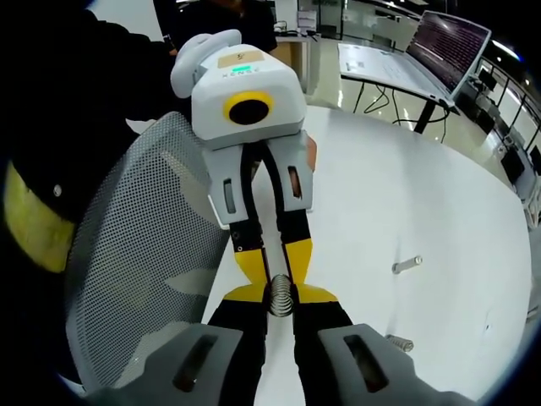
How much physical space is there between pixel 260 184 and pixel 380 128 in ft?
1.05

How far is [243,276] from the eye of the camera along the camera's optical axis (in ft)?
0.74

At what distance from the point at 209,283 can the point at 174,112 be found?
0.25 meters

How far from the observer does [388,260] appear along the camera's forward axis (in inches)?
8.44

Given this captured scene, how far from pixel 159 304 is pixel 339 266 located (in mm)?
251

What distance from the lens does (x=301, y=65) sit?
5.189ft

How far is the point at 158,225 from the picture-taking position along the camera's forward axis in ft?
0.61

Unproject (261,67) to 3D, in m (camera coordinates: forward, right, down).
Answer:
(0.068, -0.008, -0.068)

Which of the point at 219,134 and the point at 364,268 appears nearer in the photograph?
the point at 219,134

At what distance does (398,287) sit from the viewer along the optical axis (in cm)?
19.4

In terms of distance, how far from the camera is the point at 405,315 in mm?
171

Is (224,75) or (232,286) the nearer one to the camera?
(224,75)

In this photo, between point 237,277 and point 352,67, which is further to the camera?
point 352,67

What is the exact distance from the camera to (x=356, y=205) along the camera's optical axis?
26.1cm

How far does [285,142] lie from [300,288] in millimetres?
106

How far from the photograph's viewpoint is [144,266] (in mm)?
166

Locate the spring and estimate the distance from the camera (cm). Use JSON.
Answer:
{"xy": [282, 296], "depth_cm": 10.6}

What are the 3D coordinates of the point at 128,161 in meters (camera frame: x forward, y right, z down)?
(0.143, -0.165, -0.051)
